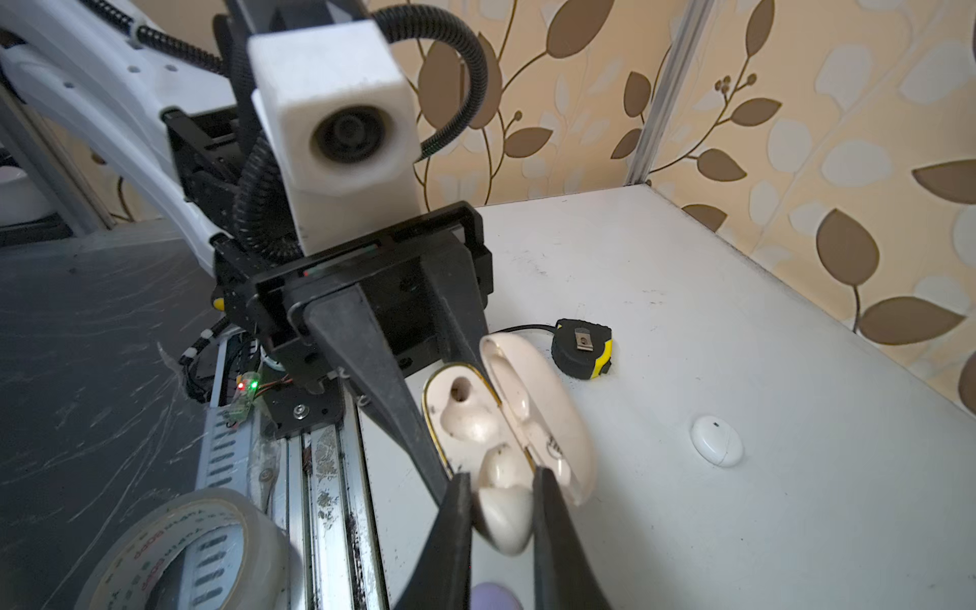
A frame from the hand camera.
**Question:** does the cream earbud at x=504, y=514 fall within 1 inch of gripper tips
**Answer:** yes

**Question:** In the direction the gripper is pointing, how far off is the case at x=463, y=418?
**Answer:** around 0.9 inches

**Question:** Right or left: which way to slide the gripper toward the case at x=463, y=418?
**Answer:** left

